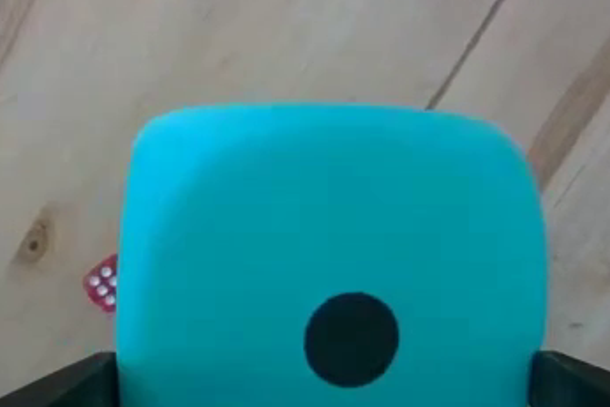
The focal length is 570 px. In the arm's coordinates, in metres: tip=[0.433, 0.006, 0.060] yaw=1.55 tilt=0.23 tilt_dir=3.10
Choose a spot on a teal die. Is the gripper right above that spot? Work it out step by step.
Teal die: pixel (332, 314)
Going straight down, the gripper lands at: (329, 372)
Offset right in the picture: about 0.000 m
Offset up in the picture: about 0.013 m
Picture right, in the arm's axes = (cos(yaw), sin(yaw)) = (cos(1.55), sin(1.55)) = (0.021, 1.000)
Picture up, in the arm's axes = (-sin(yaw), cos(yaw)) = (-1.000, 0.021)
Move = offset right * picture right + offset up * picture up = 0.000 * (0.021, 1.000) + 0.013 * (-1.000, 0.021) = (-0.013, 0.000) m
Target = tip + move = (0.433, 0.006) + (-0.013, 0.000) = (0.420, 0.006) m
Distance to move = sqrt((-0.013)^2 + 0.000^2) = 0.013 m
Lined up (within 0.02 m)? 0.013 < 0.02, so yes
